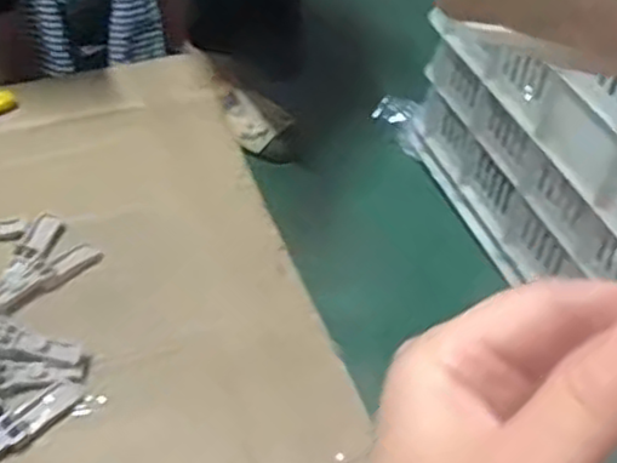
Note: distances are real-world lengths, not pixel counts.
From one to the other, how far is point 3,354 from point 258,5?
0.67 meters

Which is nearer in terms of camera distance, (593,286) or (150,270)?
(593,286)

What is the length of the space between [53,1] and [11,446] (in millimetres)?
727

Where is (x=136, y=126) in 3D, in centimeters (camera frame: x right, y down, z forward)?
(-16.2, -9.8, 76.3)

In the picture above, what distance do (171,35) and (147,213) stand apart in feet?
1.77

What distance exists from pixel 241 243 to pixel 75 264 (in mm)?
131

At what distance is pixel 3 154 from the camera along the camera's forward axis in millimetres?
730

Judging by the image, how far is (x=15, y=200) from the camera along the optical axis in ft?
2.26

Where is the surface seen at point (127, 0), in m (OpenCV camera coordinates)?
(-0.242, -0.310, 1.090)

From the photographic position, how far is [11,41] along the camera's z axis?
106.3 cm

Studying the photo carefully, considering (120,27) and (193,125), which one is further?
(120,27)

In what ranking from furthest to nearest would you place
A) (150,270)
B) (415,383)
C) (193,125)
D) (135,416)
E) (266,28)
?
(266,28), (193,125), (150,270), (135,416), (415,383)

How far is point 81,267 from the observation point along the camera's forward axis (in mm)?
624

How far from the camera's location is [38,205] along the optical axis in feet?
2.24

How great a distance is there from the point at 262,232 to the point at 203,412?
172 millimetres

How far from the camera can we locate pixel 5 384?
543mm

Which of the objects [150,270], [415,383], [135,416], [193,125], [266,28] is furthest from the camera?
[266,28]

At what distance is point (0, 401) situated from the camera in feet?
1.75

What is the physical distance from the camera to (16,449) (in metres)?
0.52

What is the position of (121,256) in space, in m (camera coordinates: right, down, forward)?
(-0.146, 0.019, 0.636)

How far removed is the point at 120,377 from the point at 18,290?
0.11 m

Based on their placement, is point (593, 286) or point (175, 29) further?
point (175, 29)

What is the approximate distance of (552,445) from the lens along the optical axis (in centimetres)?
19.0
